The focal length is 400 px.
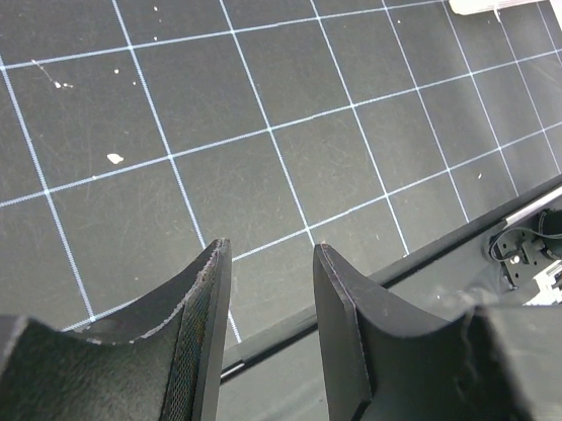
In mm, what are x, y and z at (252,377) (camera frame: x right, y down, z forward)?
(-25, 151, 360)

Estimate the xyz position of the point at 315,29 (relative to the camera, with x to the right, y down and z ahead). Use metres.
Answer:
(0.039, -0.204, 0.443)

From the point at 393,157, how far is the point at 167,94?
0.258 m

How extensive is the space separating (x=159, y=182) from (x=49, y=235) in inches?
3.81

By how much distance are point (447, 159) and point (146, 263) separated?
0.373 meters

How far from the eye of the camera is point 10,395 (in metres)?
0.032

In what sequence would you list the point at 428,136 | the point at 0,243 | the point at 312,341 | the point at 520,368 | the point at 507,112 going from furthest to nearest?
the point at 507,112
the point at 428,136
the point at 312,341
the point at 0,243
the point at 520,368

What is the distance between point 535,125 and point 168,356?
0.654m

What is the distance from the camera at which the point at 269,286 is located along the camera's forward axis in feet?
1.246

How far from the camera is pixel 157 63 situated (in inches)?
14.48

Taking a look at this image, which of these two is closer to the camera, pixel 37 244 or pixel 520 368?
pixel 520 368

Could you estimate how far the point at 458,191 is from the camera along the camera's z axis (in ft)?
1.617

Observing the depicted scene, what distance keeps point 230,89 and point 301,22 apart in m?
0.123

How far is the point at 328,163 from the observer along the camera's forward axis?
16.71 inches

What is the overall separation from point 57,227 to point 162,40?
0.195m

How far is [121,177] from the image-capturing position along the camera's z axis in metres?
0.341

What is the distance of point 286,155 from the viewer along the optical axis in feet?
1.333

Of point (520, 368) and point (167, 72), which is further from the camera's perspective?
point (167, 72)

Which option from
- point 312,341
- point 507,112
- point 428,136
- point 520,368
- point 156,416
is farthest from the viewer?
point 507,112

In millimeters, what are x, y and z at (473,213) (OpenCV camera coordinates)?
(242, 3, 497)

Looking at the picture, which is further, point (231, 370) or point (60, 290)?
point (231, 370)

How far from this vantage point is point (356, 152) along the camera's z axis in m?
0.441

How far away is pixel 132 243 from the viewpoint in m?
0.338
